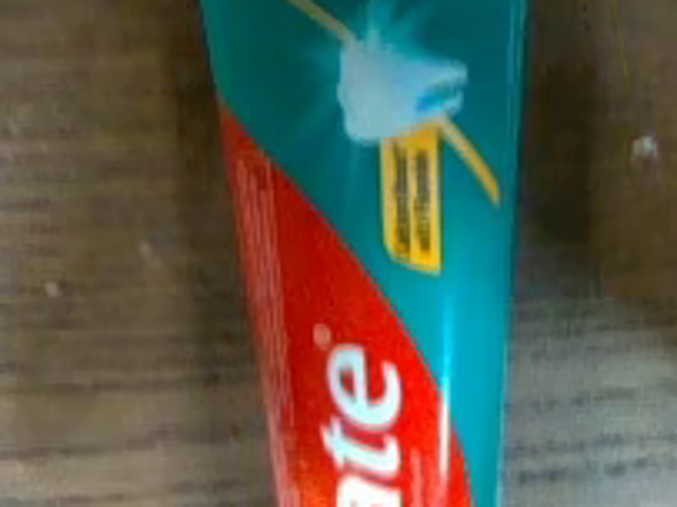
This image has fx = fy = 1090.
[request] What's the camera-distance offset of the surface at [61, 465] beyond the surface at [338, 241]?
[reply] about 1.1 inches
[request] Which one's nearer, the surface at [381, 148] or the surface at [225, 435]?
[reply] the surface at [381, 148]
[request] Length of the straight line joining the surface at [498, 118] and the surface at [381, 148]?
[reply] about 0.4 inches
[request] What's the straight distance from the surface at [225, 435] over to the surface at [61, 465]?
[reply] about 0.7 inches
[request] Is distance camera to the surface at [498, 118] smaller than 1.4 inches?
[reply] no
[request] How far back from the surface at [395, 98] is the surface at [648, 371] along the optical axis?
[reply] about 1.2 inches
